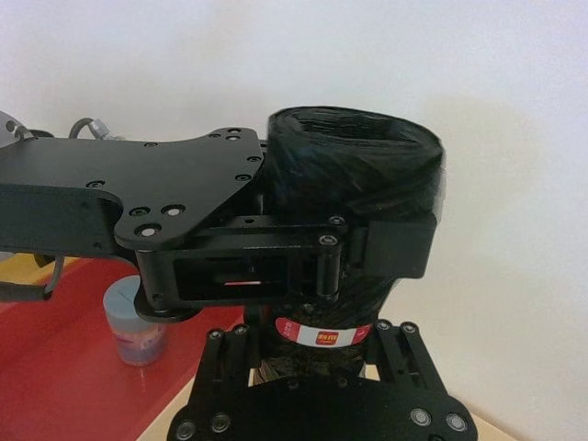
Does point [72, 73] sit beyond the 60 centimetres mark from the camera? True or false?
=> False
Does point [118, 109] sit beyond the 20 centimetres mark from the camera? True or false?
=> True
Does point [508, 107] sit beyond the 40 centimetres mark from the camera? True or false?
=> False
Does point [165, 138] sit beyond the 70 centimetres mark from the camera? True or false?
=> False
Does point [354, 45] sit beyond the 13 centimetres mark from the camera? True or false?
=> True
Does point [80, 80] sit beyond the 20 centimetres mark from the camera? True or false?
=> True
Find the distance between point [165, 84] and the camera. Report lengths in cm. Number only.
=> 32.4
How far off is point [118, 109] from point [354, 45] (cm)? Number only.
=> 27.0
